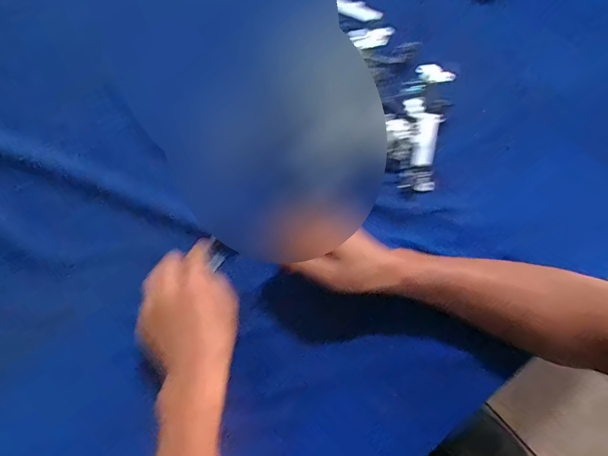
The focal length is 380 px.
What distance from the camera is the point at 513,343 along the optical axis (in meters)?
0.387

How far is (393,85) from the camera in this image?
1.636ft

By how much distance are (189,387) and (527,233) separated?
3.805ft

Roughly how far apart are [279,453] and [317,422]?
54 mm

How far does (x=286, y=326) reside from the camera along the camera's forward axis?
1.430 ft

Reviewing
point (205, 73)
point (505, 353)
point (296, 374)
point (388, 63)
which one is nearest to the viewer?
point (505, 353)

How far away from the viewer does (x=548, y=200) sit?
99.2cm

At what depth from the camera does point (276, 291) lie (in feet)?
1.417

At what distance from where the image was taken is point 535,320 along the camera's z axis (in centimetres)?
36.4

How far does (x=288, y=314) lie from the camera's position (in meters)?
0.435

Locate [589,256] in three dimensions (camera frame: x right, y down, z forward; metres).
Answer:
(0.869, 0.087, 1.154)

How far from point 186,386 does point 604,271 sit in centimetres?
135.5

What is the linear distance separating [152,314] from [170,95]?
18.65 inches

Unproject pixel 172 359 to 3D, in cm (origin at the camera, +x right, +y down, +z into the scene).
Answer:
(-12.4, 12.3, 35.6)

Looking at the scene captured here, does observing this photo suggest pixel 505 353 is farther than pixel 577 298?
Yes

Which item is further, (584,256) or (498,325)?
(584,256)

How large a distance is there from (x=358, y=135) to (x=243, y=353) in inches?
11.91

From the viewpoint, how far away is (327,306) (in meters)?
0.429

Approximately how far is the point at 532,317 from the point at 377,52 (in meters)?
0.371

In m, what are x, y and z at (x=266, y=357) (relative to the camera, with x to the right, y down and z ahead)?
(-0.043, 0.150, 0.437)

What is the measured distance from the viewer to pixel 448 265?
396 millimetres

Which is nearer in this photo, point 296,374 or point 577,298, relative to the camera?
point 577,298

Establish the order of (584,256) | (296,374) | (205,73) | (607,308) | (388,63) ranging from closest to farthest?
1. (607,308)
2. (296,374)
3. (388,63)
4. (205,73)
5. (584,256)
